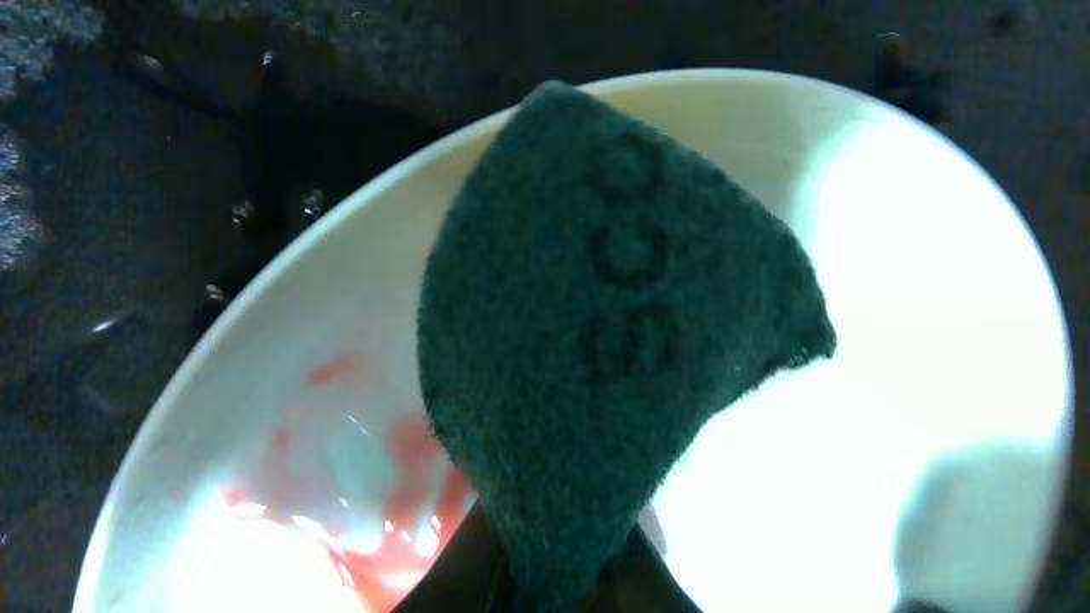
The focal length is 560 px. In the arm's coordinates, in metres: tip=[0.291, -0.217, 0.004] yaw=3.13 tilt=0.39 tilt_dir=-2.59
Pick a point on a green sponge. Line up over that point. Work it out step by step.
Green sponge: at (622, 300)
Going straight down, the gripper lands at: (525, 471)
Error right in the image: about 0.002 m
Error up in the image: about 0.041 m
Image right, in the arm's axes = (cos(yaw), sin(yaw)) = (cos(3.13), sin(3.13)) = (-1.000, 0.012)
Image up, in the arm's axes = (-sin(yaw), cos(yaw)) = (-0.012, -1.000)
Move = error right * image right + error up * image up = 0.002 * (-1.000, 0.012) + 0.041 * (-0.012, -1.000) = (-0.002, -0.041) m
Goal = tip + move = (0.291, -0.217) + (-0.002, -0.041) = (0.289, -0.258) m
Distance to move = sqrt((-0.002)^2 + (-0.041)^2) = 0.041 m
Lined up before moving (within 0.02 m)? 0.041 >= 0.02, so no
